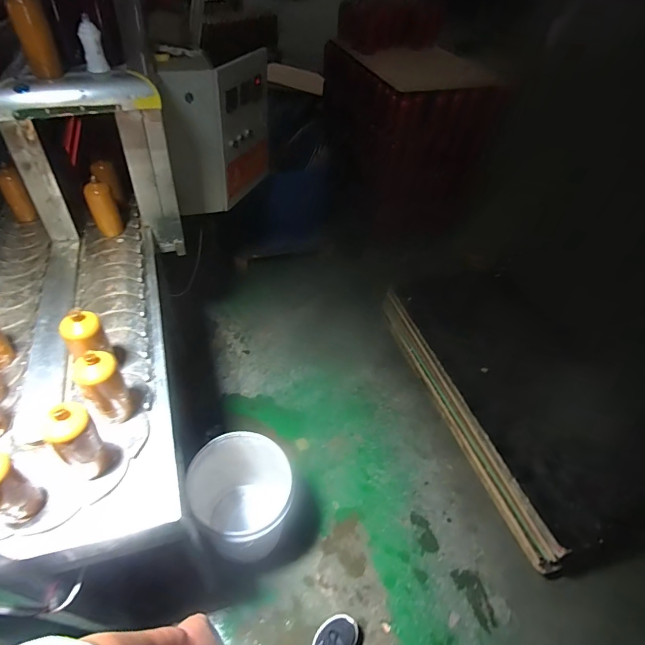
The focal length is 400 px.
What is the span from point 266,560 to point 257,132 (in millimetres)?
1635

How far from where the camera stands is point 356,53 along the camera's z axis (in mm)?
2336

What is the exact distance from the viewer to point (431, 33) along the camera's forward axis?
2.31 metres

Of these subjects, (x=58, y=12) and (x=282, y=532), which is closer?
(x=58, y=12)

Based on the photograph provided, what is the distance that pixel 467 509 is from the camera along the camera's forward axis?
4.718 feet

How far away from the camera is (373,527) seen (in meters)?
1.38

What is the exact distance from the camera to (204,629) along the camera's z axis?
0.56m

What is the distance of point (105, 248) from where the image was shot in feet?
4.18

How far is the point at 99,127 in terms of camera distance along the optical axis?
1.62m

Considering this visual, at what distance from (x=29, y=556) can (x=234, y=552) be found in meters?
0.67

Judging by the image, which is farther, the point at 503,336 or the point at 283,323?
the point at 283,323

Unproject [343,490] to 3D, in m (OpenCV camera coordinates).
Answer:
(0.076, 0.627, 1.450)

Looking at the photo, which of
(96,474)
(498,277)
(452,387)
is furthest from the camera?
(498,277)

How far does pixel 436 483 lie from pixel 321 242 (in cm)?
143.2

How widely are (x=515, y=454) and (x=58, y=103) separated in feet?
5.62

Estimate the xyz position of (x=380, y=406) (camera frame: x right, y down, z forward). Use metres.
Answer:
(0.251, 0.374, 1.754)

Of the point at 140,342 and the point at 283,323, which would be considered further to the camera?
the point at 283,323

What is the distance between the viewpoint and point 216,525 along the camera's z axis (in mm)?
1355

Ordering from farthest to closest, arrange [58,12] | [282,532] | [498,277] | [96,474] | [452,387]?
1. [498,277]
2. [452,387]
3. [282,532]
4. [58,12]
5. [96,474]

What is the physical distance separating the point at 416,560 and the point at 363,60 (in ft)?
7.90

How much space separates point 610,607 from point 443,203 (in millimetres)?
1856

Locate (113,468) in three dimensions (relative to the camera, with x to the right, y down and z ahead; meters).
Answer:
(-0.421, 0.295, 0.754)

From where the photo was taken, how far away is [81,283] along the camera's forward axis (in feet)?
3.74
